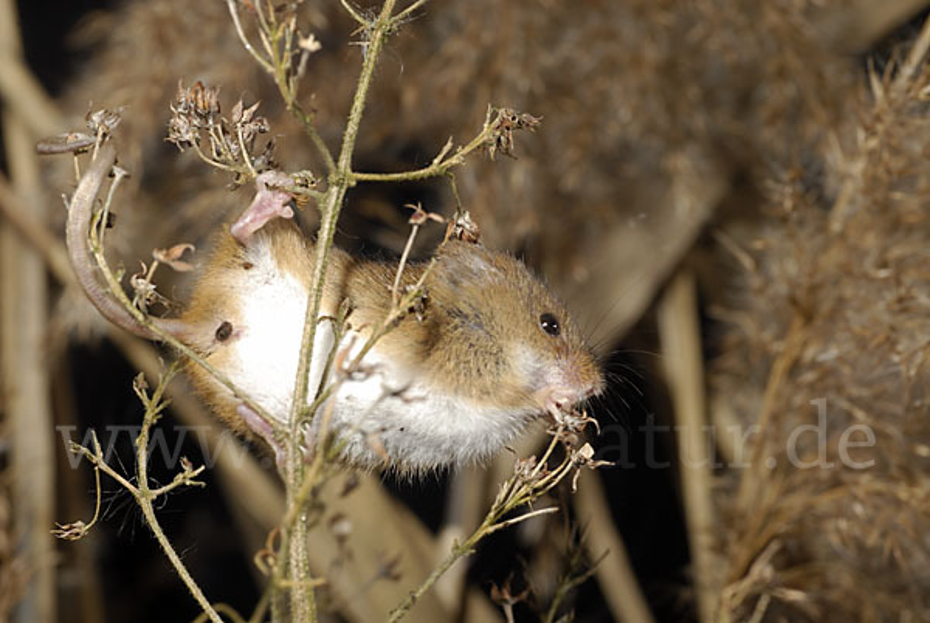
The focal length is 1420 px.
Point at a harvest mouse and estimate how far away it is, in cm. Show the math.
Position in the image: (406, 374)
Endpoints: (72, 258), (597, 392)
Size in pixels = √((597 − 72)² + (392 − 258)²) = 542 px
Real size ≈ 7.0 cm
Depth = focal length × real size ÷ size in pixels = 1420 × 7.0 ÷ 542 = 18.3 cm
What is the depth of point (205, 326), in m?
0.179
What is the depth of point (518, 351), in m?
0.191
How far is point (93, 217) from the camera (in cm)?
16.3
